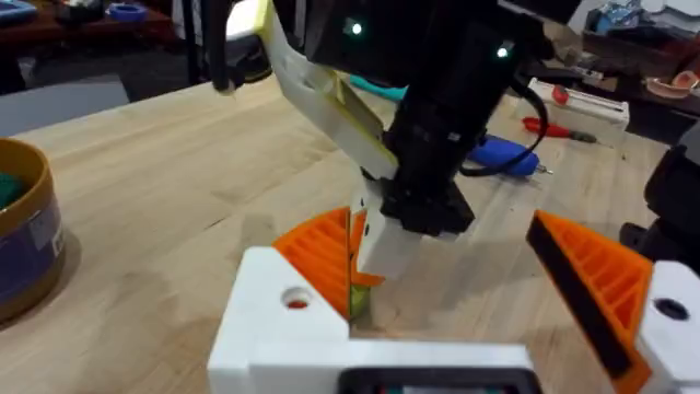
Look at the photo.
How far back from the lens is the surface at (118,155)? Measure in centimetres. 49.8 cm
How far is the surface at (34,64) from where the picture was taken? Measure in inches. 67.6 in
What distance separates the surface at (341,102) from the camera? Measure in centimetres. 25.5 cm
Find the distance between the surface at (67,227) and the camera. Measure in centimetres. 39.0 cm
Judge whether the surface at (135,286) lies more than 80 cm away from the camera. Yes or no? no
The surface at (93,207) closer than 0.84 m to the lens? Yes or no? yes
